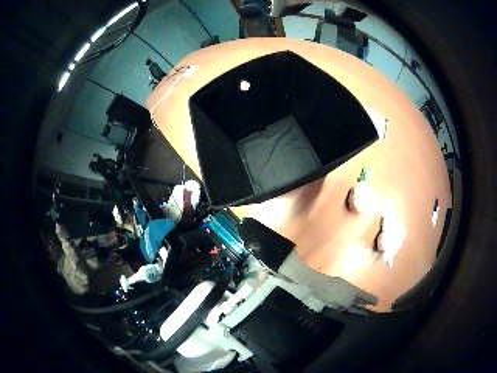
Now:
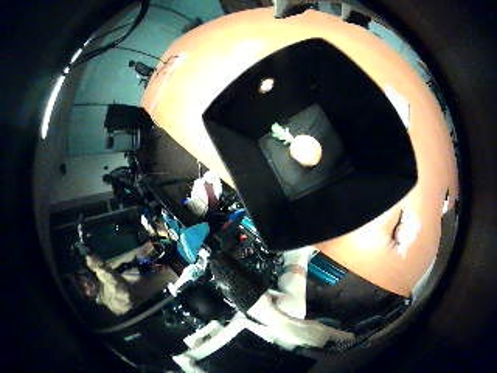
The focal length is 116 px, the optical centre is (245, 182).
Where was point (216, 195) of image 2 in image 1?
[193, 204]
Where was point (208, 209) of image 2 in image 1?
[182, 217]
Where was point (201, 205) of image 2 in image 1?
[175, 212]
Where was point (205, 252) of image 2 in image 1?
[166, 251]
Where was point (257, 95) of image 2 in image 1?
[237, 94]
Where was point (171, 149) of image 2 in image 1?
[162, 153]
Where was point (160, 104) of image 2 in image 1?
[163, 107]
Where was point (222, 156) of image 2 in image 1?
[194, 123]
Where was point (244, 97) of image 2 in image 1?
[226, 93]
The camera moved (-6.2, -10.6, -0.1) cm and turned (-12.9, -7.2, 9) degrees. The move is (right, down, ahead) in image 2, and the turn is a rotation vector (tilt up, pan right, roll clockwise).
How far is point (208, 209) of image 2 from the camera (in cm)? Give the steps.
In image 1: (182, 217)
Lens distortion: too large to triangulate
Depth by eye ≈ 117.5 cm
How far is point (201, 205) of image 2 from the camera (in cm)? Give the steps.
In image 1: (175, 212)
Lens distortion: too large to triangulate
Depth by eye ≈ 121.3 cm
